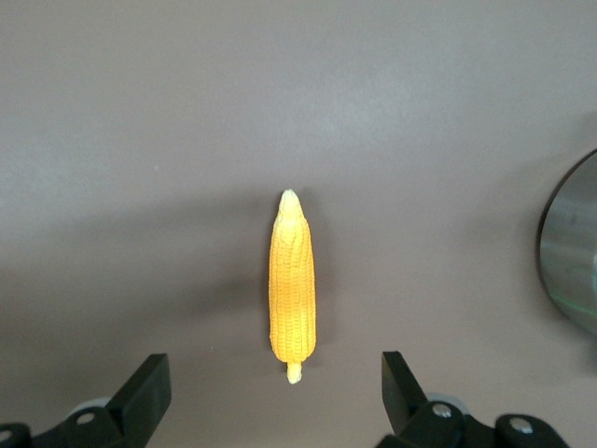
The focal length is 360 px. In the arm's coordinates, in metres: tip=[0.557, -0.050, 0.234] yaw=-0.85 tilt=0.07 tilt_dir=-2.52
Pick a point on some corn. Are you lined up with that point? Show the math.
Corn: pixel (291, 252)
Spot straight below the gripper: (289, 248)
Error right in the picture ≈ 0.003 m
Error up in the picture ≈ -0.004 m
Picture right, in the arm's axes = (cos(yaw), sin(yaw)) = (cos(-0.85), sin(-0.85)) = (0.660, -0.751)
Picture up, in the arm's axes = (-sin(yaw), cos(yaw)) = (0.751, 0.660)
Move = error right × picture right + error up × picture up = 0.003 × (0.660, -0.751) + (-0.004) × (0.751, 0.660) = (-0.001, -0.005) m
Target = tip + move = (0.557, -0.050) + (-0.001, -0.005) = (0.556, -0.055) m
Distance to move = √((-0.001)² + (-0.005)²) = 0.005 m
Lined up (within 0.02 m)? 0.005 < 0.02, so yes
